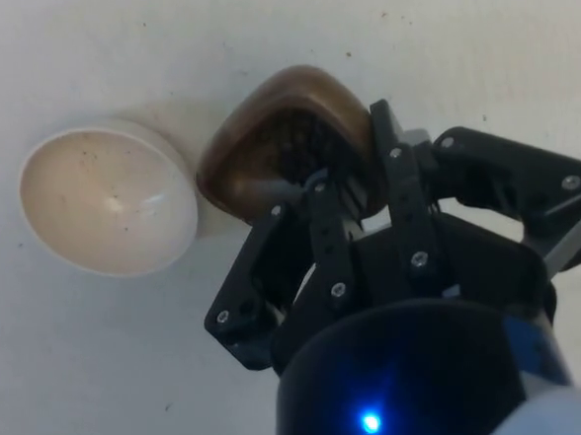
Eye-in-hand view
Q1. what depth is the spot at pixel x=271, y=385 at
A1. 58.6 cm

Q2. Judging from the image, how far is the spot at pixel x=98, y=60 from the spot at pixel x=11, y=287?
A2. 23.3 cm

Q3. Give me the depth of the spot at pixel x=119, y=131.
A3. 37.4 cm

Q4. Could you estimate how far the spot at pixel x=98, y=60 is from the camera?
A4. 40.9 cm

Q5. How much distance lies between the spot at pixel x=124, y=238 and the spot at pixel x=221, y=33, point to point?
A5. 17.4 cm

